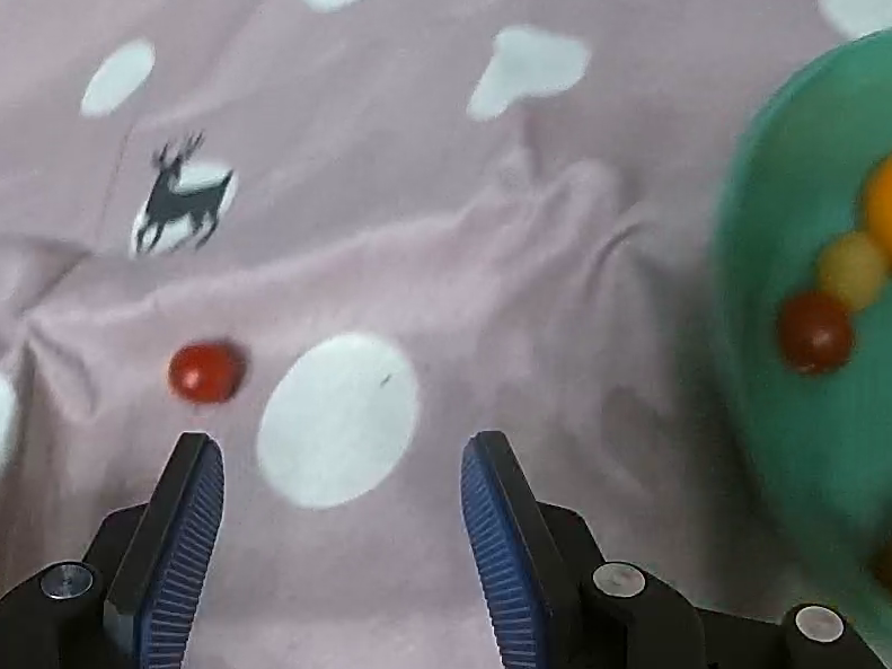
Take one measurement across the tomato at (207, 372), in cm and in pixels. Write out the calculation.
Actual size ≈ 3.2 cm
Edges: (168, 372), (244, 372)
Size in the image = 244 - 168 = 76 px
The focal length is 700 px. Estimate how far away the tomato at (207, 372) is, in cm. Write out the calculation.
Distance = focal length * actual size / size in the image = 700 * 3.2 / 76 = 29.5 cm
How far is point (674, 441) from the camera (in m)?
0.176
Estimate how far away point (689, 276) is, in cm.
20.8
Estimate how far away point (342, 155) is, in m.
0.342
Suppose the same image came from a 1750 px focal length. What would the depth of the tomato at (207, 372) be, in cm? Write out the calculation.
Distance = focal length * actual size / size in the image = 1750 * 3.2 / 76 = 73.7 cm
